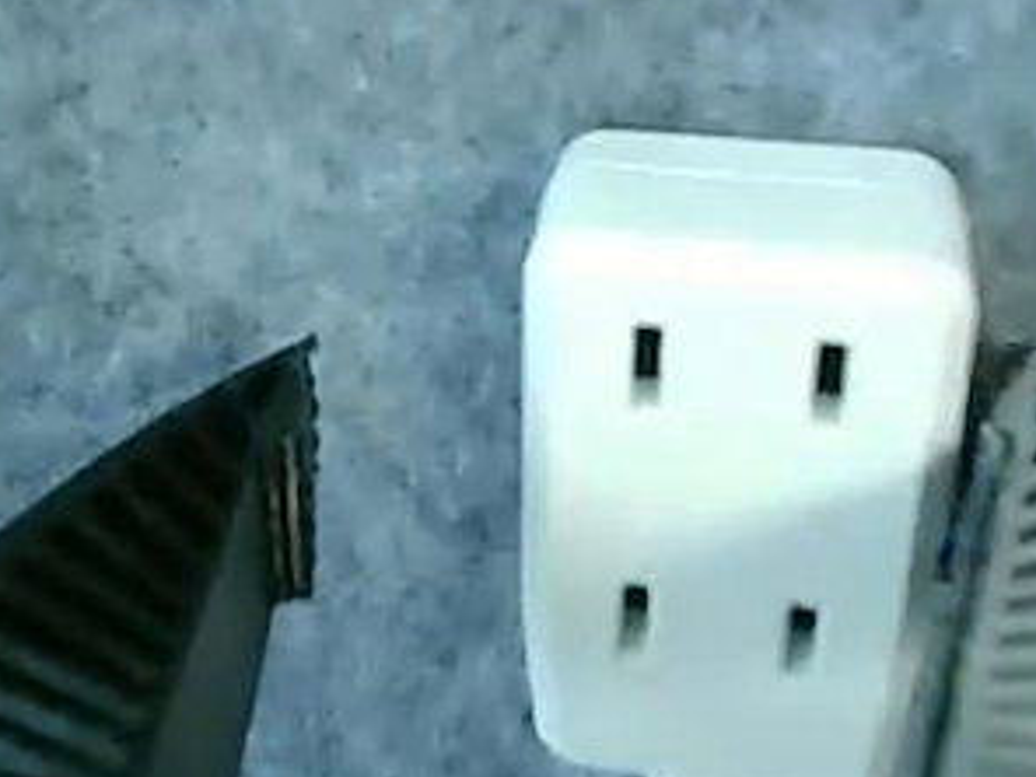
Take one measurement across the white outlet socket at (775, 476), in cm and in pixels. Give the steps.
True span ≈ 3.4 cm
Edges: (524, 459), (949, 489)
Span in pixels = √((949 - 524)² + (489 - 459)²) = 426 px
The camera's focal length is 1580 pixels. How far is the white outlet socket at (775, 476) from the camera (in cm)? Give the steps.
Distance = focal length · true span / span in pixels = 1580 · 3.4 / 426 = 12.6 cm
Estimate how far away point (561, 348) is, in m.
0.127
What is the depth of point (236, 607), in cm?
11.1
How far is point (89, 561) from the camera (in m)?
0.105
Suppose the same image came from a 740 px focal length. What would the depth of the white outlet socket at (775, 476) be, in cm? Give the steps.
Distance = focal length · true span / span in pixels = 740 · 3.4 / 426 = 5.9 cm
